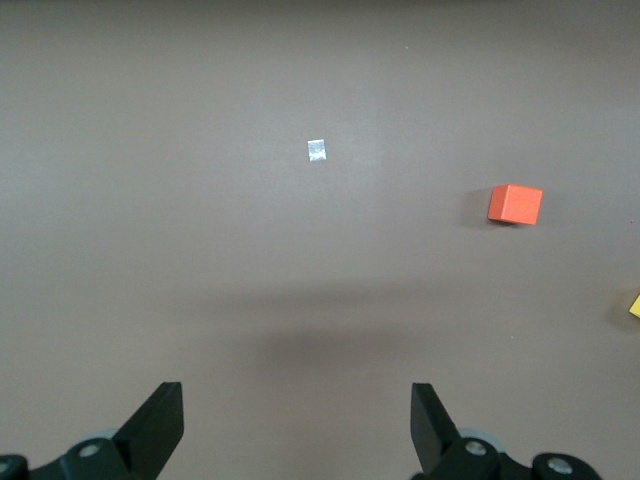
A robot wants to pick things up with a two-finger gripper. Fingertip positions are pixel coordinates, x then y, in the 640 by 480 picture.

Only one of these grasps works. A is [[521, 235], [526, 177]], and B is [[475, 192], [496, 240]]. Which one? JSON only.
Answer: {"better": "A", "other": "slips"}

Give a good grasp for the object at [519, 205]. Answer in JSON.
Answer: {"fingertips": [[500, 180], [522, 228]]}

